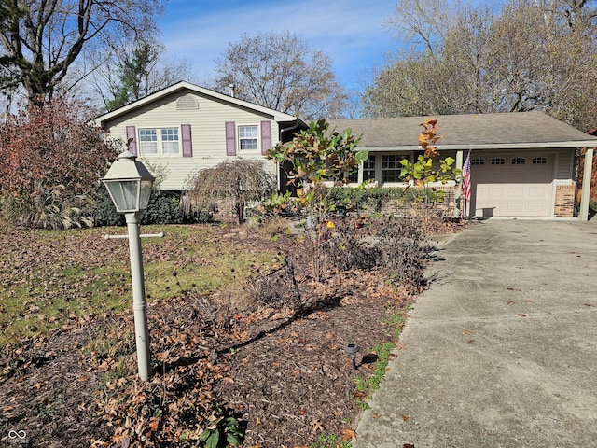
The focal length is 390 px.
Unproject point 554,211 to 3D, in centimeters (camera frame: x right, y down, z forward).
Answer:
(941, -46, 1426)

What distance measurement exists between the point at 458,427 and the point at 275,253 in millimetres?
5963

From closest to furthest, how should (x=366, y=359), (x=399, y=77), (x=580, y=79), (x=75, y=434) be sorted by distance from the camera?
1. (x=75, y=434)
2. (x=366, y=359)
3. (x=580, y=79)
4. (x=399, y=77)

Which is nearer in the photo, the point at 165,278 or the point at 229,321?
the point at 229,321

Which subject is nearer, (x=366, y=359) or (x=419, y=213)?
(x=366, y=359)

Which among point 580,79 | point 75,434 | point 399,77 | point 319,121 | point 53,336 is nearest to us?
point 75,434

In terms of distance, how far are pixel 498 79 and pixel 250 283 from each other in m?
21.5

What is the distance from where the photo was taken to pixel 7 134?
1265 cm

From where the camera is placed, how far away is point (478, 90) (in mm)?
21547

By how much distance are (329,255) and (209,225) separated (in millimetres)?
6956

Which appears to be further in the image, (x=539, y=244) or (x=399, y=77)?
(x=399, y=77)

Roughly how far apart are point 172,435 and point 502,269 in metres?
6.41

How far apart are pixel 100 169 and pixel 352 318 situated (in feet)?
40.3

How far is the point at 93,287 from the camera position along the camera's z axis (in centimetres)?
621

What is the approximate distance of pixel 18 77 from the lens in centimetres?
1920

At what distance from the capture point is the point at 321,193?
238 inches

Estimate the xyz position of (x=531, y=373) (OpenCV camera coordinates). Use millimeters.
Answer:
(2080, 1338, 3467)

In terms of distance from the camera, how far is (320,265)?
675 cm

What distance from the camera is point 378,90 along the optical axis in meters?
27.3

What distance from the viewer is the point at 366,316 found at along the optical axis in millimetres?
4734

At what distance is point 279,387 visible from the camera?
3.20 meters

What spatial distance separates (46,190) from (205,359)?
11780mm

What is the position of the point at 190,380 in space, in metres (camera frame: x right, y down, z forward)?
(-0.90, 1.31, 3.24)
